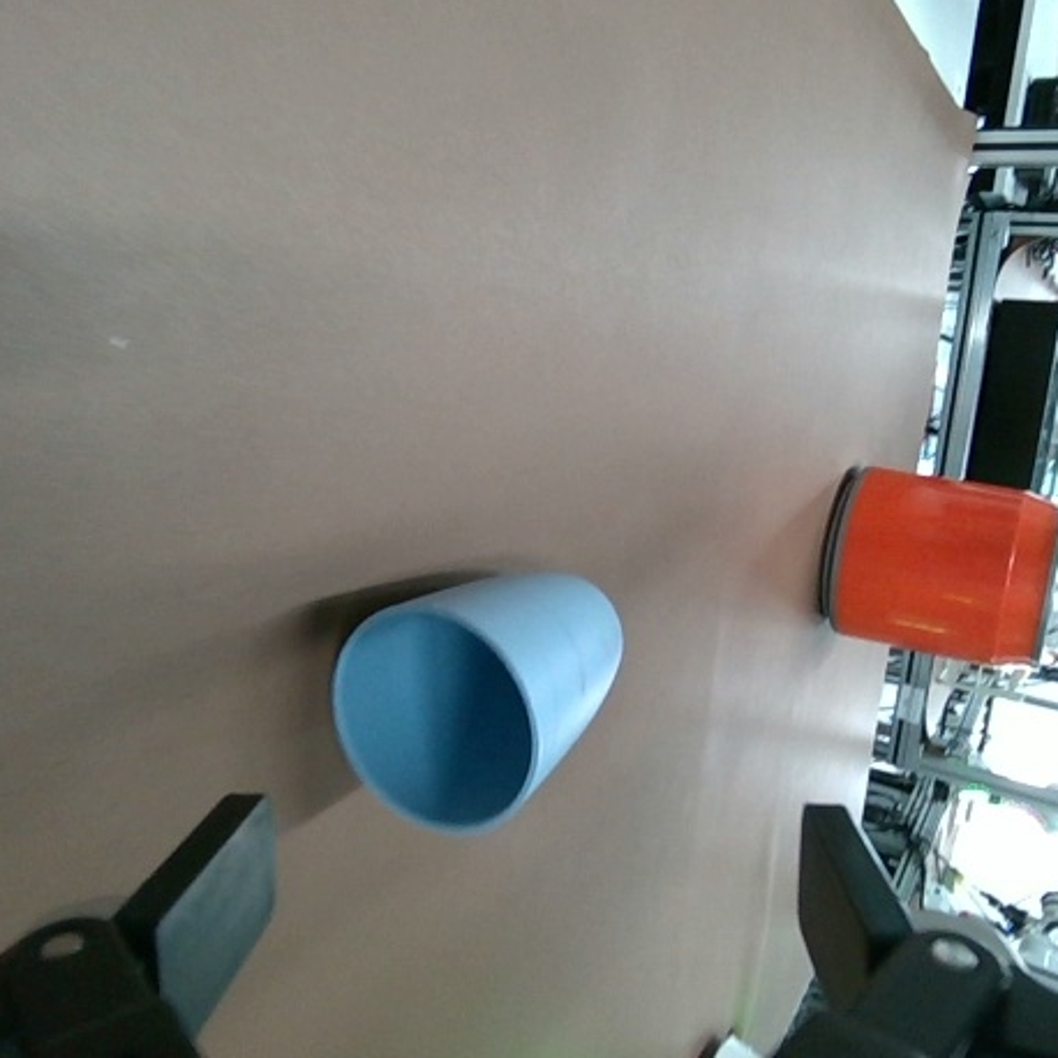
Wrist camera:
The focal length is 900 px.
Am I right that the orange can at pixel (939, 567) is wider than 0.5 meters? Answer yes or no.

no

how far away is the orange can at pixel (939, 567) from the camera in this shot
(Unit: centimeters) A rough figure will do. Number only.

81

